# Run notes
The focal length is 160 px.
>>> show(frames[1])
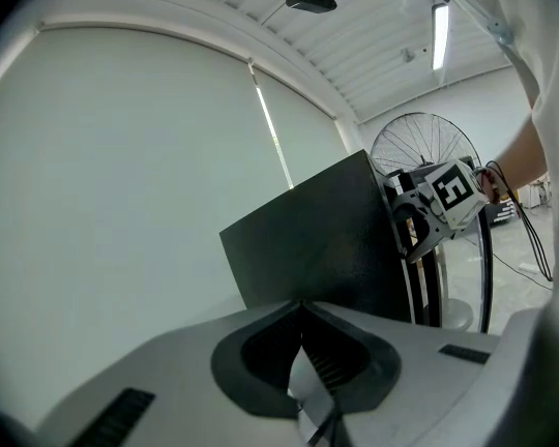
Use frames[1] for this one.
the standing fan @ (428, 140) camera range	645 mm.
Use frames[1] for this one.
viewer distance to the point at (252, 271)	299 mm.
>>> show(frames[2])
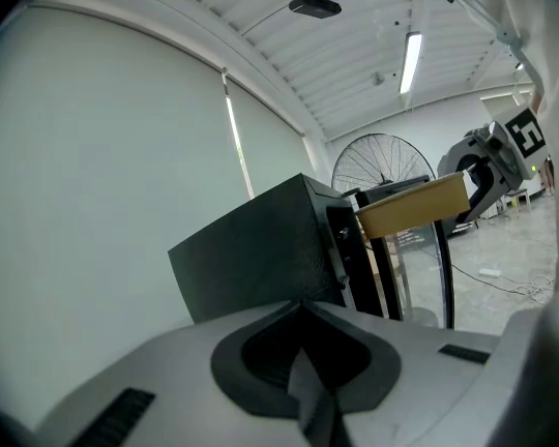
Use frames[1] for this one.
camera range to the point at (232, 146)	809 mm.
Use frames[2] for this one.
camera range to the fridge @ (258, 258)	172 mm.
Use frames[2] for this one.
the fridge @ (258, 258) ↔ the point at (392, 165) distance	1091 mm.
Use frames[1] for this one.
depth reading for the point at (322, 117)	2029 mm.
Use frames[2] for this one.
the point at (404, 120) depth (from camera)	2478 mm.
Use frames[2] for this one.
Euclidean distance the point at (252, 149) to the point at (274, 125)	807 mm.
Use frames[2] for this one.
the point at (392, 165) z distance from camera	832 mm.
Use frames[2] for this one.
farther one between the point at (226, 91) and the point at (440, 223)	The point at (226, 91).
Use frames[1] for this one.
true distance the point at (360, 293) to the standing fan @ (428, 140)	1123 mm.
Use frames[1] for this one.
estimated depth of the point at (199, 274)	550 mm.
